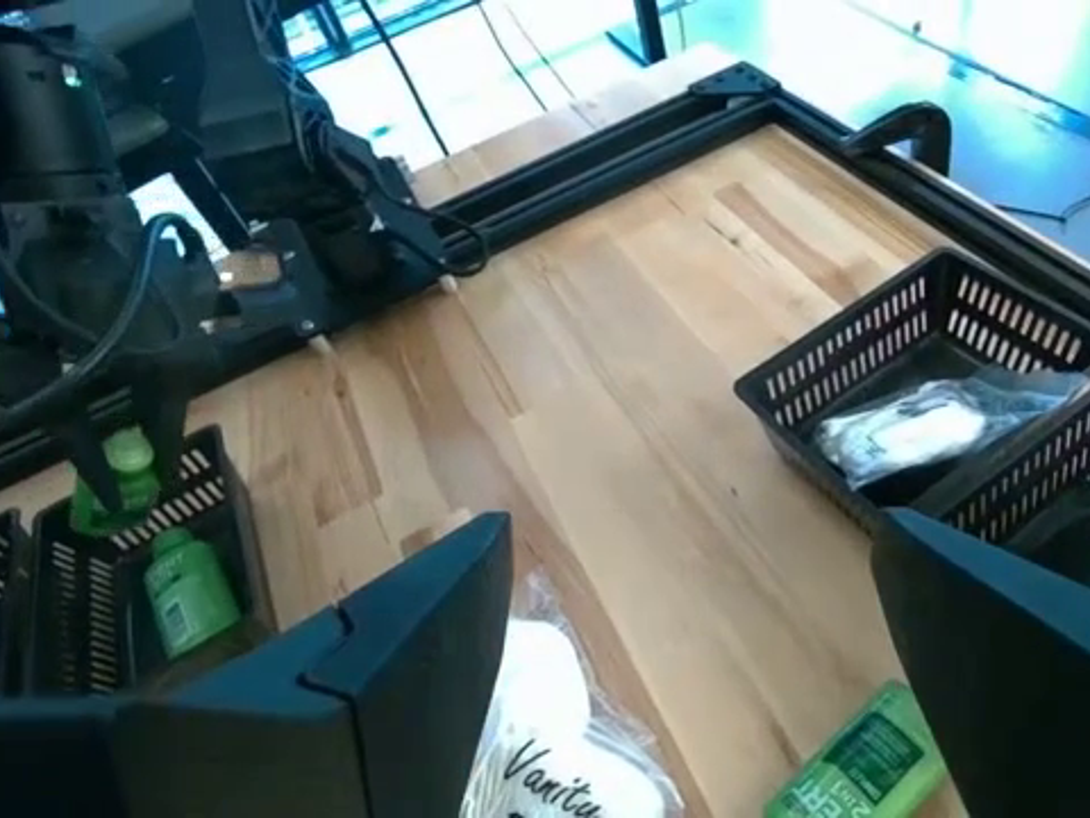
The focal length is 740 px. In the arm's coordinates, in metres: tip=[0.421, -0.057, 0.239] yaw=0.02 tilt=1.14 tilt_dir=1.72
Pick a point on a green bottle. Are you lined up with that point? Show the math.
Green bottle: pixel (196, 610)
Where the gripper would land if lowered vertically: below the image
Gap right in the image ≈ -0.303 m
Gap up in the image ≈ 0.126 m
Image right, in the arm's axes = (cos(yaw), sin(yaw)) = (cos(0.02), sin(0.02)) = (1.000, 0.020)
Image up, in the arm's axes = (-sin(yaw), cos(yaw)) = (-0.020, 1.000)
Move = gap right × image right + gap up × image up = -0.303 × (1.000, 0.020) + 0.126 × (-0.020, 1.000) = (-0.306, 0.120) m
Goal = tip + move = (0.421, -0.057) + (-0.306, 0.120) = (0.115, 0.063) m
Length of the move = √((-0.306)² + 0.120²) = 0.329 m
Lined up (within 0.02 m)? 0.329 ≥ 0.02, so no
